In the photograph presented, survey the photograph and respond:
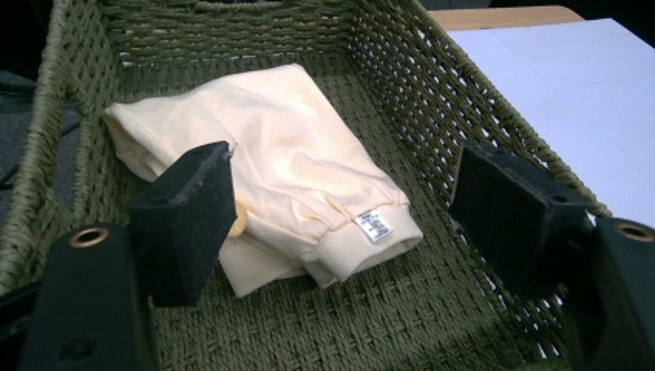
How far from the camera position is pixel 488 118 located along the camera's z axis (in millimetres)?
222

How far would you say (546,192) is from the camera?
0.077 m

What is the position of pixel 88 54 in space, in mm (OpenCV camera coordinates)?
(-169, -93, 235)

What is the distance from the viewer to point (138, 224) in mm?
72

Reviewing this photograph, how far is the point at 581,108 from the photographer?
432 millimetres

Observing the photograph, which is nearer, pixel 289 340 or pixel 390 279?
pixel 289 340

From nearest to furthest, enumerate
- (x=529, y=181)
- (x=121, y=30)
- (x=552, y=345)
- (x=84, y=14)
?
(x=529, y=181)
(x=552, y=345)
(x=84, y=14)
(x=121, y=30)

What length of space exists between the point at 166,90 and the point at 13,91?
46.60 inches

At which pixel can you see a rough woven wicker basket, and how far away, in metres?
(431, 93), 0.273 metres

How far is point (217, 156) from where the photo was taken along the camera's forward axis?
3.80 inches

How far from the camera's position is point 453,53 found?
0.790 feet

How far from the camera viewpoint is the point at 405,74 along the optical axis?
0.987ft

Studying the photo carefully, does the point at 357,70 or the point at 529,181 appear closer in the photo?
the point at 529,181

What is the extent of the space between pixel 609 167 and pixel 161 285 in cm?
45.9

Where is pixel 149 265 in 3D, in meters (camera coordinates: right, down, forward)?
(-0.039, 0.017, 0.073)

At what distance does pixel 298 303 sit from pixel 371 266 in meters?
0.061

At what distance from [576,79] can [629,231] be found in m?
0.526

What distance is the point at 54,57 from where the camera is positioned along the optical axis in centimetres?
17.2
